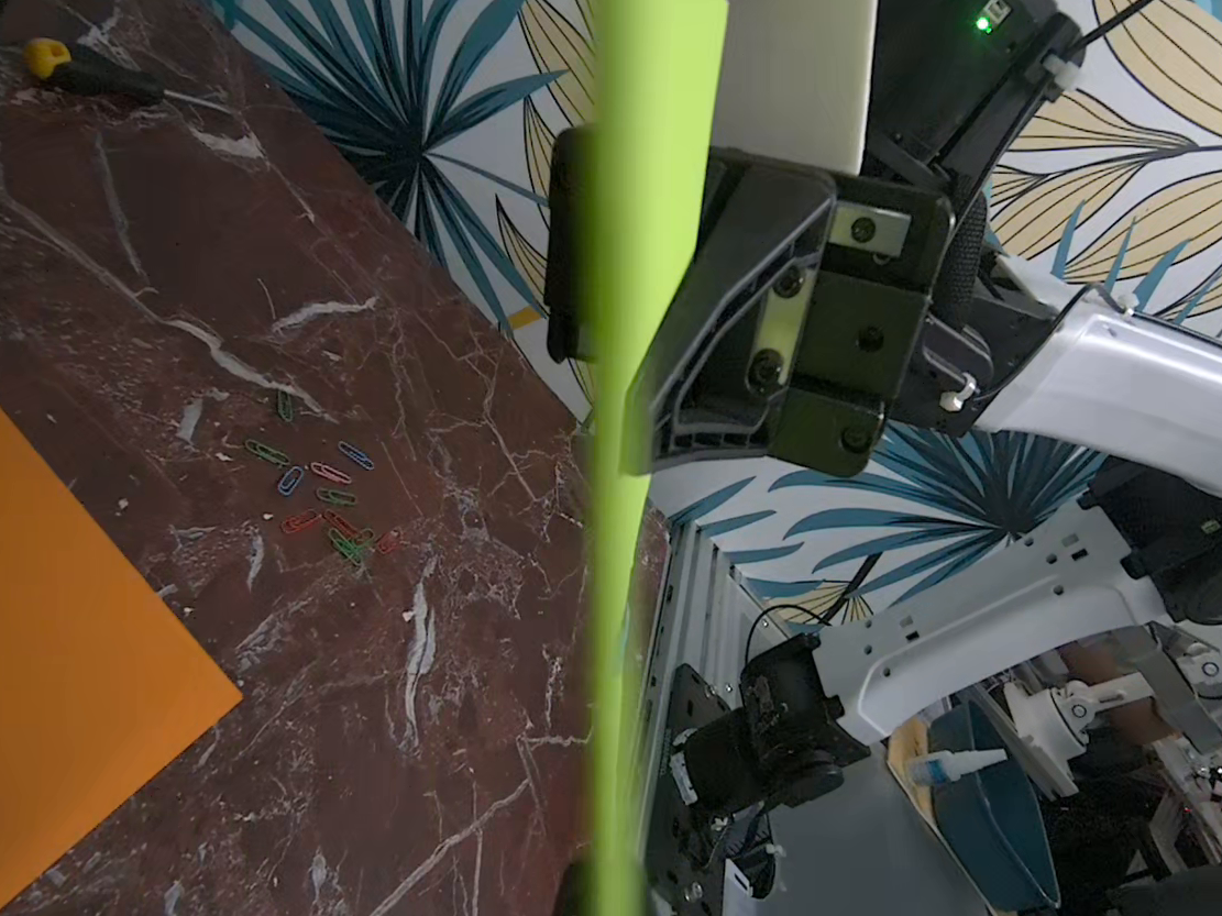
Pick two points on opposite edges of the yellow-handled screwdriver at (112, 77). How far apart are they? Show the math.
Actual size ≈ 15.5 cm
Edge pixels: (25, 57), (226, 103)
Apparent size = √((226 − 25)² + (103 − 57)²) = 206 px
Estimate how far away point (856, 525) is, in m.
0.82
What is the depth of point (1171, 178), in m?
0.61
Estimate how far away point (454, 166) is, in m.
0.73
